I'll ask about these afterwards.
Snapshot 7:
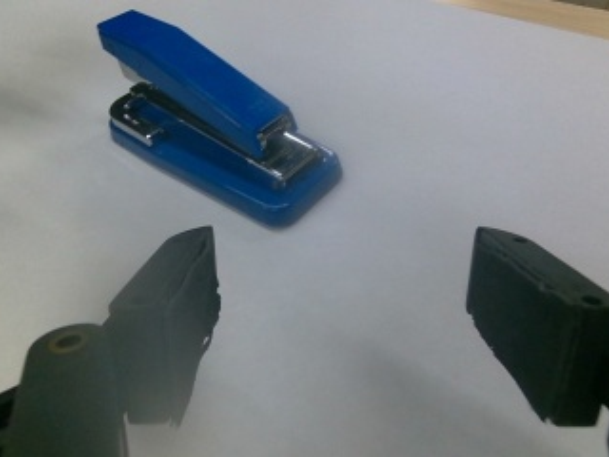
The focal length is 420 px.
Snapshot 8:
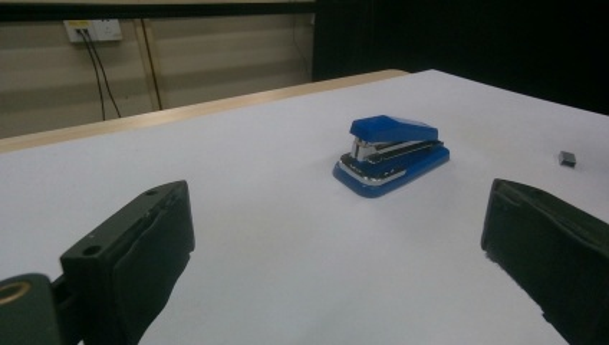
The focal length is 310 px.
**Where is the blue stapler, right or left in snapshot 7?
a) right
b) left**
b

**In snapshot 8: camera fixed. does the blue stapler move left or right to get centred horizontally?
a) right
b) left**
b

